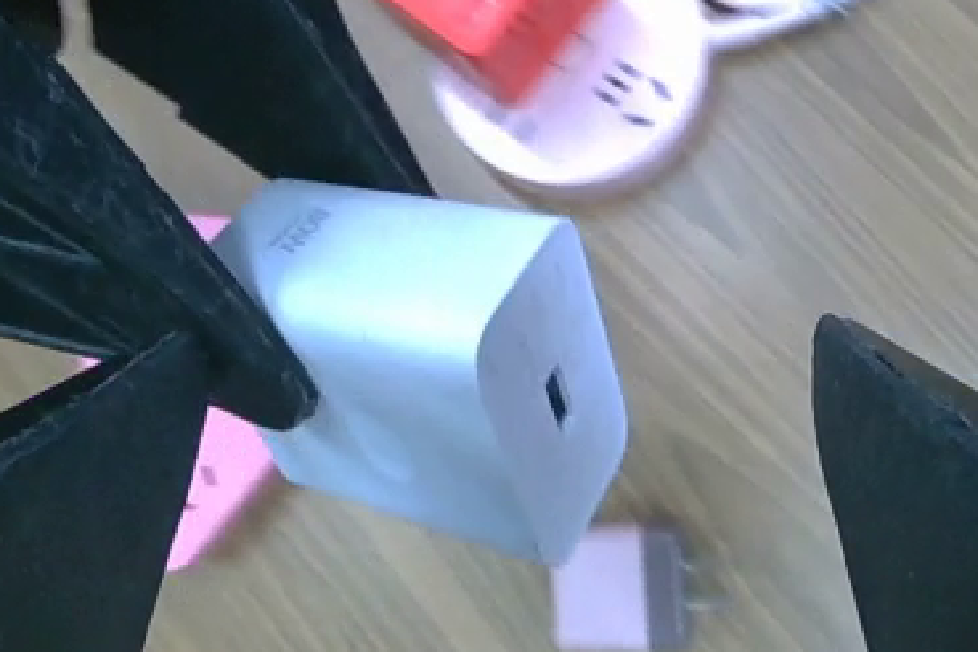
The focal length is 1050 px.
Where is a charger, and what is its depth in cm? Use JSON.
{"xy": [446, 377], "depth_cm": 14.6}
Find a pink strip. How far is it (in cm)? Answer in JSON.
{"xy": [210, 502], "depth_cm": 37.1}
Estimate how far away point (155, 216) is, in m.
0.142
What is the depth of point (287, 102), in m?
0.177
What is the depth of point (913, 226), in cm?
37.2
